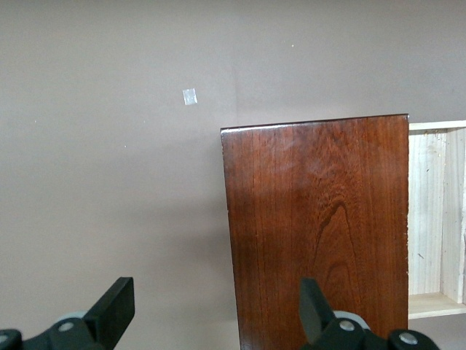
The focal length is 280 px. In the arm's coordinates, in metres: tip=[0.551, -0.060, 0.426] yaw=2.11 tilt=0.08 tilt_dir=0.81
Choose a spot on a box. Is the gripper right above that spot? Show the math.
Box: at (320, 233)
Spot straight below the gripper: (224, 197)
Error right in the image ≈ 0.134 m
Error up in the image ≈ -0.056 m
Image right, in the arm's axes = (cos(yaw), sin(yaw)) = (cos(2.11), sin(2.11)) = (-0.513, 0.858)
Image up, in the arm's axes = (-sin(yaw), cos(yaw)) = (-0.858, -0.513)
Move = error right × image right + error up × image up = 0.134 × (-0.513, 0.858) + (-0.056) × (-0.858, -0.513) = (-0.021, 0.144) m
Target = tip + move = (0.551, -0.060) + (-0.021, 0.144) = (0.530, 0.084) m
Distance to move = √((-0.021)² + 0.144²) = 0.146 m
Lined up (within 0.02 m)? 0.146 ≥ 0.02, so no
